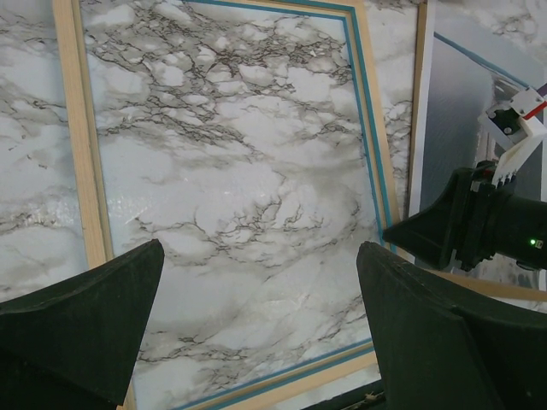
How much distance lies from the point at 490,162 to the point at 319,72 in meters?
0.213

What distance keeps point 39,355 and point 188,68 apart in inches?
12.71

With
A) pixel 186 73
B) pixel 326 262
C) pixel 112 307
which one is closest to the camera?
pixel 112 307

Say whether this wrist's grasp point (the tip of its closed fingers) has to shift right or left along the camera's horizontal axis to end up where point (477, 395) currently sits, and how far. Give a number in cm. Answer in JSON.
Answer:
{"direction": "right", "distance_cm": 4.7}

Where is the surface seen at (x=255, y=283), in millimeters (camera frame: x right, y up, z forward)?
(-20, -77, 346)

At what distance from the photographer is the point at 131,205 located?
0.306 metres

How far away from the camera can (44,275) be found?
0.901 feet

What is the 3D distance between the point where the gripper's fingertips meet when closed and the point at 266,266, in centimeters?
20.7

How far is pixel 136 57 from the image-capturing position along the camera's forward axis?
32.0 cm

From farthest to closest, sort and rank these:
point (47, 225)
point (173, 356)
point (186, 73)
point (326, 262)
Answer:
point (326, 262) → point (186, 73) → point (173, 356) → point (47, 225)

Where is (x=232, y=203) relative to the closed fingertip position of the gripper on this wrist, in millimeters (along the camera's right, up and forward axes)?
(-38, 24, 195)

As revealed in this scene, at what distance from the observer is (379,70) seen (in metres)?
0.441

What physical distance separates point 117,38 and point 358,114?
27.8cm

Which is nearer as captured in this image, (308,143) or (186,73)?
(186,73)

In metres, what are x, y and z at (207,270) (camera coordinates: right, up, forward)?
(-0.067, -0.060, 0.328)

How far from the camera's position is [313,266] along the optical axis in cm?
37.4

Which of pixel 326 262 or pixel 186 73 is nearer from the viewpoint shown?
pixel 186 73

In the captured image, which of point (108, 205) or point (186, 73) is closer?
point (108, 205)

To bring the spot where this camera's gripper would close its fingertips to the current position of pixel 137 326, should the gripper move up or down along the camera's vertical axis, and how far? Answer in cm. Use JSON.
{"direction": "down", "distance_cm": 2.4}

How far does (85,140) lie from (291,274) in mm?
237

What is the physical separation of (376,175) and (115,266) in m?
0.355

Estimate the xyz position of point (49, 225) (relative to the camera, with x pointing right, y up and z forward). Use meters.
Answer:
(-0.190, -0.013, 0.279)

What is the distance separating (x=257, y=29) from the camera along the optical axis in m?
0.374

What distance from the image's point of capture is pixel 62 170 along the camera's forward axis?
287 mm

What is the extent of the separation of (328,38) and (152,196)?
288mm

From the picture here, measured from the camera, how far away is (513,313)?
71 mm

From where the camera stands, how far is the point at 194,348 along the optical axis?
0.316m
